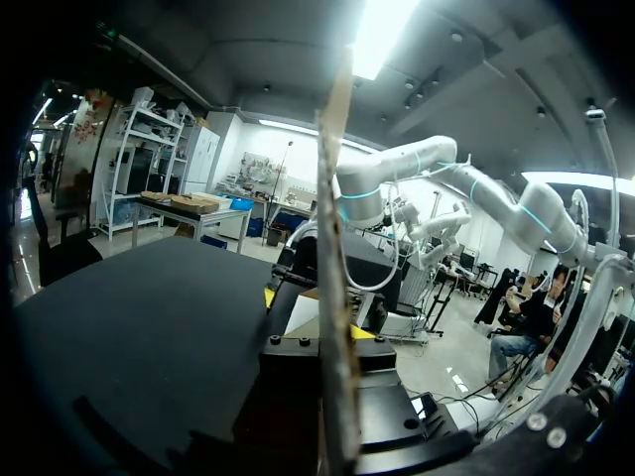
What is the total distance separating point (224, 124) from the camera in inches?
136.65

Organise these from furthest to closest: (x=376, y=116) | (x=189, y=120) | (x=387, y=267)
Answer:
(x=376, y=116) > (x=189, y=120) > (x=387, y=267)

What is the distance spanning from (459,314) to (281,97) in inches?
212.68

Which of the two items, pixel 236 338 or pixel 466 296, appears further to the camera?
pixel 466 296

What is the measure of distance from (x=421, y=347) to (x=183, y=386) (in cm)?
207.4

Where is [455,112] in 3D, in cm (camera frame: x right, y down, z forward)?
(216.8, -223.3, 247.2)

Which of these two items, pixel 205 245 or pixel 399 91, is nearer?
pixel 205 245

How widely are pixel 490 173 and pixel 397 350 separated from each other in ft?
16.072

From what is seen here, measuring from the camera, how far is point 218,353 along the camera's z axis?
0.866 ft

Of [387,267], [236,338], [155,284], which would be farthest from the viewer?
[387,267]

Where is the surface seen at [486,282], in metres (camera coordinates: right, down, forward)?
(4.189, 0.965, 4.238)

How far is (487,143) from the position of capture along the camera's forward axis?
2.831 m

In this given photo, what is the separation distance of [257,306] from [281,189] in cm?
444.8

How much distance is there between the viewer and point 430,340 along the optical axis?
1.863m

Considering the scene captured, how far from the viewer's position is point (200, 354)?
245 millimetres

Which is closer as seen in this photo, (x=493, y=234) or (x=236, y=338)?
(x=236, y=338)

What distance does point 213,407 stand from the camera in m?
0.169

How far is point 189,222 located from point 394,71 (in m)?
3.211

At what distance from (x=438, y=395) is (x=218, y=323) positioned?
160.0 centimetres

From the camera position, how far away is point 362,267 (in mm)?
1206

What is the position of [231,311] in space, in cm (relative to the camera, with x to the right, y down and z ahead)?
(-19.6, 13.8, 38.5)

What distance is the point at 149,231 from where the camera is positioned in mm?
2347

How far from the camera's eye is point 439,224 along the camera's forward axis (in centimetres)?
128.7
